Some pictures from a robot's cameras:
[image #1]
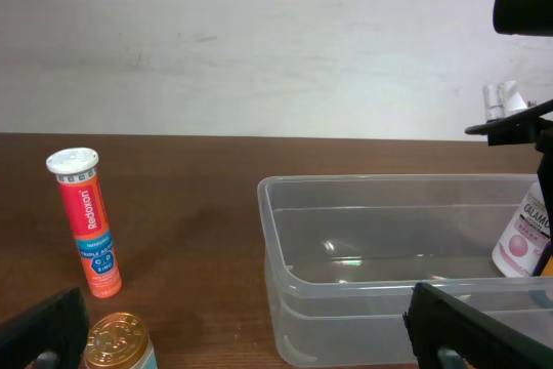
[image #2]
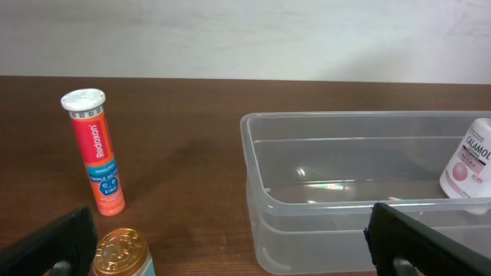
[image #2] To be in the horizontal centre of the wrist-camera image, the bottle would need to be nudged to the right.
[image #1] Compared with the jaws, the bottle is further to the right in the image.
